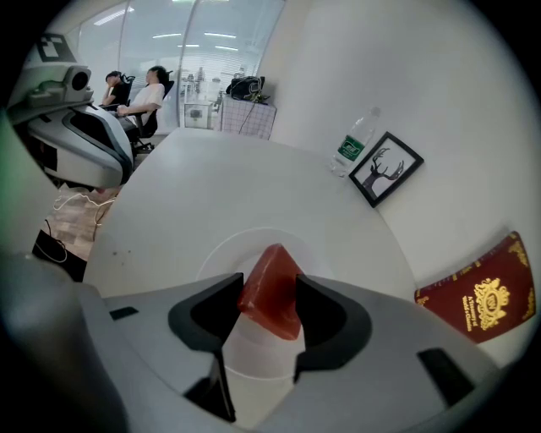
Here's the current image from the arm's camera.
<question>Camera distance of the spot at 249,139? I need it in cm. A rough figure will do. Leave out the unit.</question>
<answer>33</answer>
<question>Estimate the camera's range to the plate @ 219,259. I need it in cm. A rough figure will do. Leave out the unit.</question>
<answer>12</answer>
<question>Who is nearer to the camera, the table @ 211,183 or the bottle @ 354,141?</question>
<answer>table</answer>
